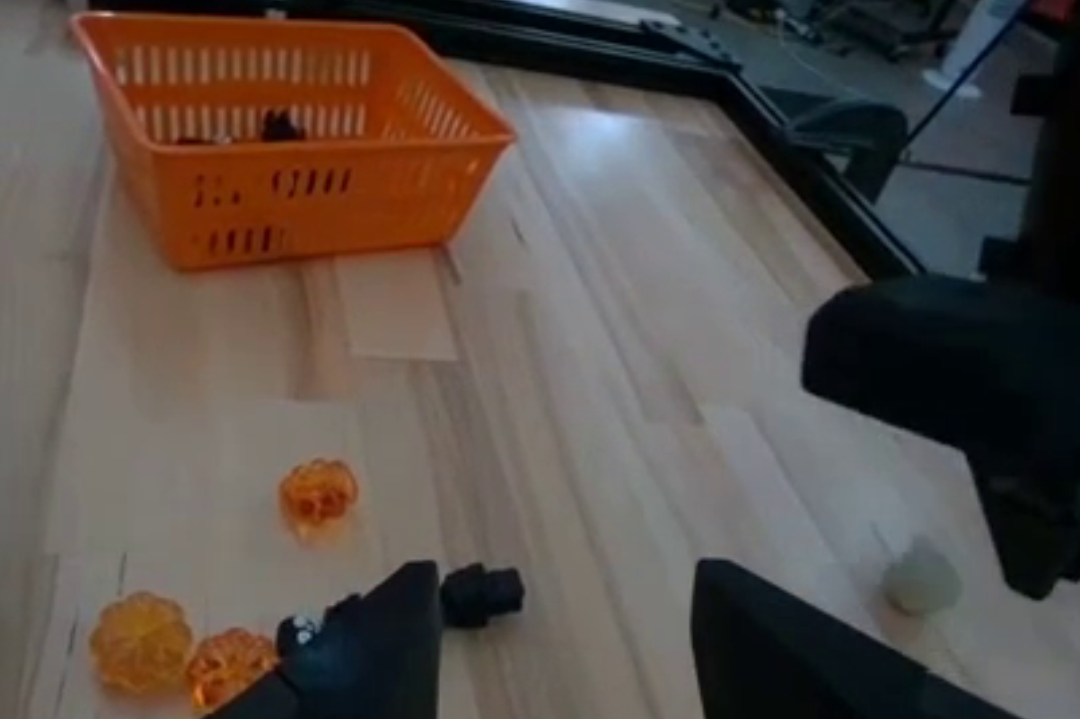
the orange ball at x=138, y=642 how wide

0.9 inches

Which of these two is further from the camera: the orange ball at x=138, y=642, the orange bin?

the orange bin

